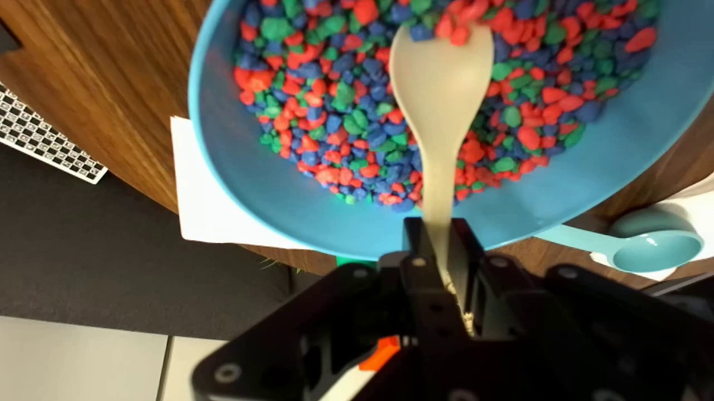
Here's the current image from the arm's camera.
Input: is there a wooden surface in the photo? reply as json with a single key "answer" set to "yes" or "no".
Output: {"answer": "yes"}
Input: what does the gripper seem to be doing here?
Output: it seems to be scooping or stirring small coloured pebbles with a spoon.
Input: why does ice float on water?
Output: ice floats because it's less dense than liquid water.
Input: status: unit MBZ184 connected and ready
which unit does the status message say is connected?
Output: unit MBZ184
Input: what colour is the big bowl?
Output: the big bowl is light blue.
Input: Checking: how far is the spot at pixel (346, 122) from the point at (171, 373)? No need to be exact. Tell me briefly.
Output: ~52 inches
